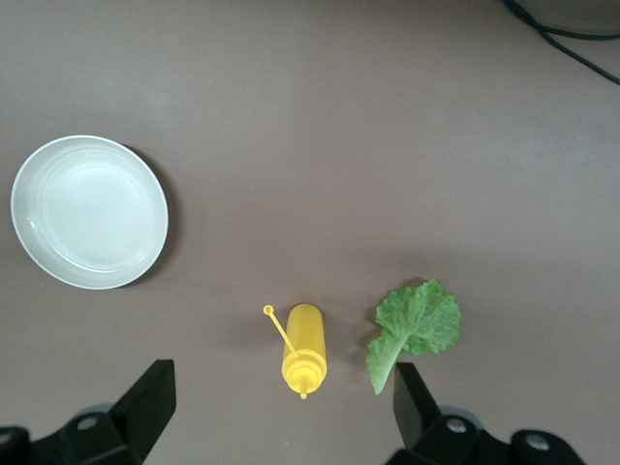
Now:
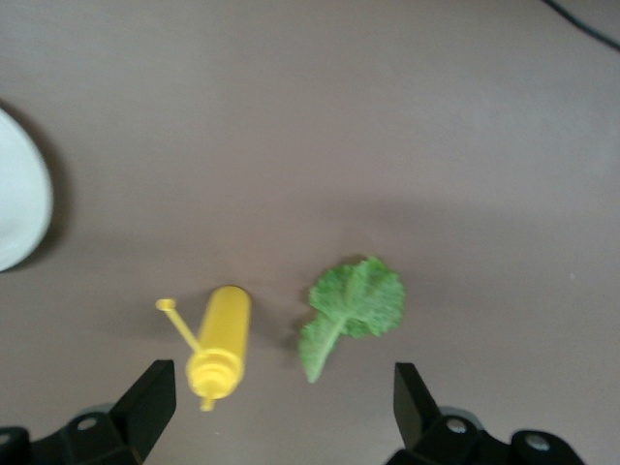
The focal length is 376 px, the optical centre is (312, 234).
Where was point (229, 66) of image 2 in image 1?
[313, 120]
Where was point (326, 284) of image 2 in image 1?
[390, 304]
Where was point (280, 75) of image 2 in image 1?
[354, 126]
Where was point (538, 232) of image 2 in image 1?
[585, 259]
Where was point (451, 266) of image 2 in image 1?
[504, 290]
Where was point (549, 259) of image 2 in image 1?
[599, 284]
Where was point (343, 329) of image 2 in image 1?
[405, 346]
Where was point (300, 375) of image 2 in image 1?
[366, 387]
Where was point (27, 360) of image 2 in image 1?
[133, 365]
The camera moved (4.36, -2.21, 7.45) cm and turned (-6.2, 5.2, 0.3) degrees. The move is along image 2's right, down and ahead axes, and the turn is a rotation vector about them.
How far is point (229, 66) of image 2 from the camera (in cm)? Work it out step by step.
In image 1: (313, 120)
Lens distortion: small
With the camera's turn undone = (313, 120) rotated by (6.2, -5.2, -0.3) degrees = (277, 73)
Shift in x = 277 - 229 = 48 px
Pixels from centre = 277 - 312 = -35 px
Depth = (focal length * move right - pixels from centre * move ahead) / shift = (376 * 4.36 - (-35) * 7.45) / 48 = (1639.36 - (-260.75)) / 48 = 1900.11 / 48 = 39.6 cm
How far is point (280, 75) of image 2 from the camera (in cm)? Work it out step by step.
In image 1: (354, 126)
Lens distortion: small
With the camera's turn undone = (354, 126) rotated by (6.2, -5.2, -0.3) degrees = (320, 81)
Shift in x = 320 - 280 = 40 px
Pixels from centre = 320 - 312 = 8 px
Depth = (focal length * move right - pixels from centre * move ahead) / shift = (376 * 4.36 - 8 * 7.45) / 40 = (1639.36 - 59.6) / 40 = 1579.76 / 40 = 39.5 cm
